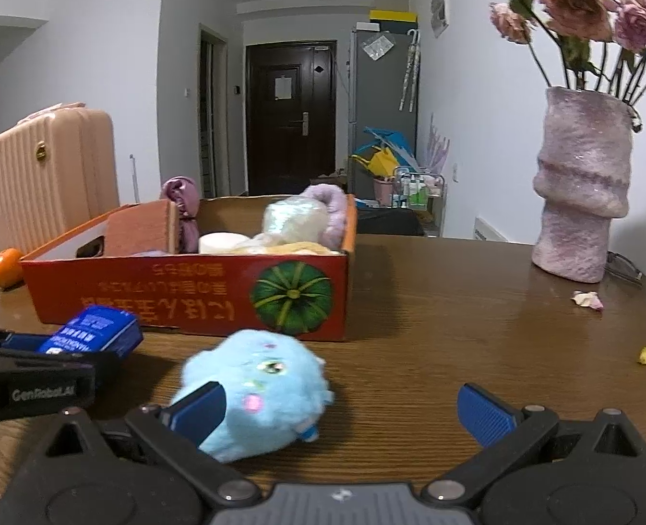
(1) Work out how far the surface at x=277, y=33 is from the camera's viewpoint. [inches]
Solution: 156.6 inches, roughly.
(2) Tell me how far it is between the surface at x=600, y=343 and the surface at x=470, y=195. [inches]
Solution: It's about 53.1 inches.
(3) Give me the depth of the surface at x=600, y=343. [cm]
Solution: About 24.4 centimeters.
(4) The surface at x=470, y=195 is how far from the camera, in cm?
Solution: It's roughly 147.7 centimeters from the lens.
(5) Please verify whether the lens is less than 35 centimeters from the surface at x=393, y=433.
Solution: Yes.
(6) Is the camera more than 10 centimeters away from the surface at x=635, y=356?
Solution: Yes.
